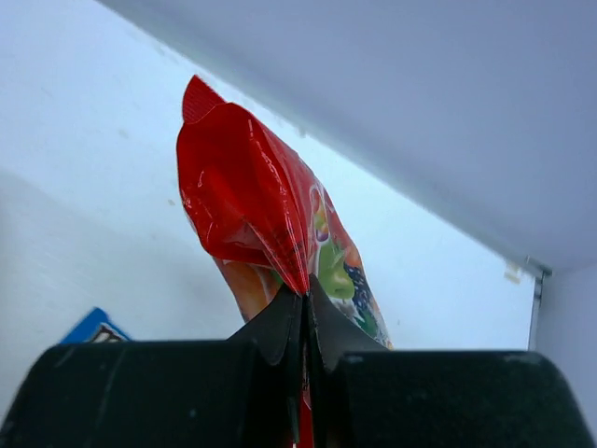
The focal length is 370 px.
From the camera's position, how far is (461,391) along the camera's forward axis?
31mm

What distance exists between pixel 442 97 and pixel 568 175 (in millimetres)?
193

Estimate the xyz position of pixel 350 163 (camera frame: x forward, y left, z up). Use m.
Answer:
(0.597, -0.072, 0.107)

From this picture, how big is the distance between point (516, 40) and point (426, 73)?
99 millimetres

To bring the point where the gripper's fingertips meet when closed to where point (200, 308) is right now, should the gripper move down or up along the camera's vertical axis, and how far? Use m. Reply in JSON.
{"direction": "down", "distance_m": 0.072}

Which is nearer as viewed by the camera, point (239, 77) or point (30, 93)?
point (30, 93)

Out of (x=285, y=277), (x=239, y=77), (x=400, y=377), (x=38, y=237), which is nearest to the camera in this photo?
(x=400, y=377)

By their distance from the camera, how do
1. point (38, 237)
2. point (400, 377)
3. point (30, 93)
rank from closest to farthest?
point (400, 377) → point (38, 237) → point (30, 93)

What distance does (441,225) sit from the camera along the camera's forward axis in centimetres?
60.9

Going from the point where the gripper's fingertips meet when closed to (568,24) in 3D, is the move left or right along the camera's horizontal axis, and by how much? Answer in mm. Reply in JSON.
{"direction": "right", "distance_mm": 257}

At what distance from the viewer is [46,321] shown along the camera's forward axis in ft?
1.196

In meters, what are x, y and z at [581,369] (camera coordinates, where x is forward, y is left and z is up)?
(0.516, -0.392, -0.198)

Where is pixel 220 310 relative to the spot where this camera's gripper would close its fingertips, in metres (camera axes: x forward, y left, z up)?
(0.279, 0.098, -0.076)

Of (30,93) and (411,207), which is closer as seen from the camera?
(30,93)

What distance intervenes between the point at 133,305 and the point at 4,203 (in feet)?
0.591

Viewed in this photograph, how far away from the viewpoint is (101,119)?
0.478 meters

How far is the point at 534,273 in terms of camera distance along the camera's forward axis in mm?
622

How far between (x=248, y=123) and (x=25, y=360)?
36.8 centimetres

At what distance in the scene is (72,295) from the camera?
38.2 cm

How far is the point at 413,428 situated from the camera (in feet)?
0.097

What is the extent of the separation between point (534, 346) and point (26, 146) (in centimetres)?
77.9

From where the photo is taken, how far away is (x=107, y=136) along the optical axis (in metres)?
0.471

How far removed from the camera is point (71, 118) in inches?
18.30

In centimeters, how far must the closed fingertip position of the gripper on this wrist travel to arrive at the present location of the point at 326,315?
5.2

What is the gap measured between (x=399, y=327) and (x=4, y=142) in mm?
540

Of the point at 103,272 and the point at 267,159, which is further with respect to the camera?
the point at 103,272

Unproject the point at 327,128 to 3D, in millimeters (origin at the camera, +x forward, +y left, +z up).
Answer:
(581, -35, 161)
